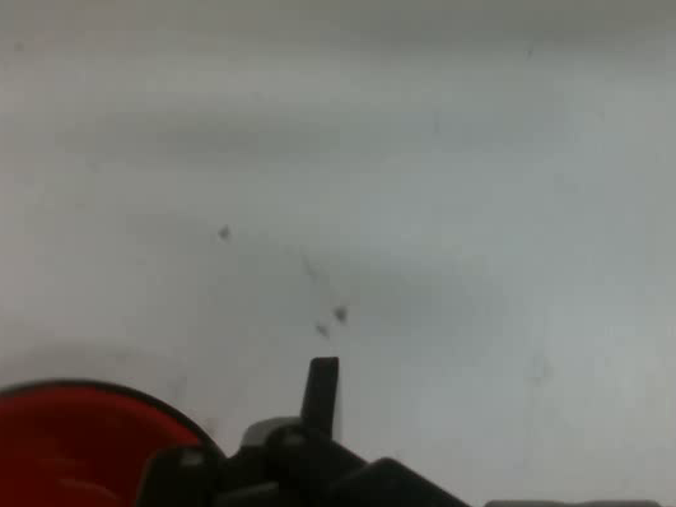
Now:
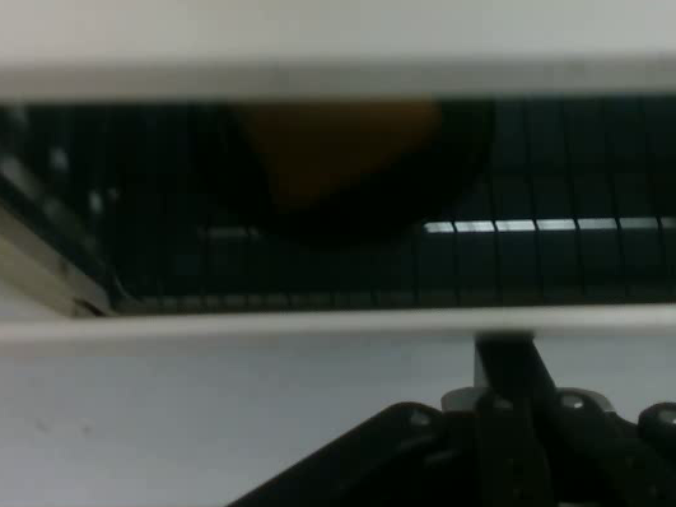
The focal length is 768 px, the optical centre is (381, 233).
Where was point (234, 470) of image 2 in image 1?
[171, 69]
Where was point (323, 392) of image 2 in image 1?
[264, 4]
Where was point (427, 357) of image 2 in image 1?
out of view
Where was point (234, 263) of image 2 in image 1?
out of view
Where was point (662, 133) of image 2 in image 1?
out of view
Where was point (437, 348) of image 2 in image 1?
out of view
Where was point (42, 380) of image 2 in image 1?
out of view
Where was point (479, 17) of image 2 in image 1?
out of view
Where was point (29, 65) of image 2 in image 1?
out of view
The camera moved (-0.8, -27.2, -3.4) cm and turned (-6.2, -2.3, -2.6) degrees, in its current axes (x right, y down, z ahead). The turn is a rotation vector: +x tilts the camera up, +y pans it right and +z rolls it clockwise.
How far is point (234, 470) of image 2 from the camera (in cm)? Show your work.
Match in image 1: (171, 69)
Lens distortion: small
With the camera's turn undone = (171, 69) rotated by (6.2, 2.3, 2.6) degrees = (208, -27)
Disparity in y = -27 − 470 = -497 px
Pixels from centre = -27 − 233 = -260 px
Depth = (focal length × move down − pixels from centre × move ahead) ÷ disparity = (768 × (-27.2) − (-260) × (-3.4)) ÷ (-497) = (-20889.6 − 884) ÷ (-497) = -21773.6 ÷ (-497) = 43.8 cm
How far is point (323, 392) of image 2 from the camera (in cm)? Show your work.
Match in image 1: (264, 4)
Lens distortion: small
With the camera's turn undone = (264, 4) rotated by (6.2, 2.3, 2.6) degrees = (304, -93)
Disparity in y = -93 − 392 = -485 px
Pixels from centre = -93 − 233 = -326 px
Depth = (focal length × move down − pixels from centre × move ahead) ÷ disparity = (768 × (-27.2) − (-326) × (-3.4)) ÷ (-485) = (-20889.6 − 1108.4) ÷ (-485) = -21998 ÷ (-485) = 45.4 cm
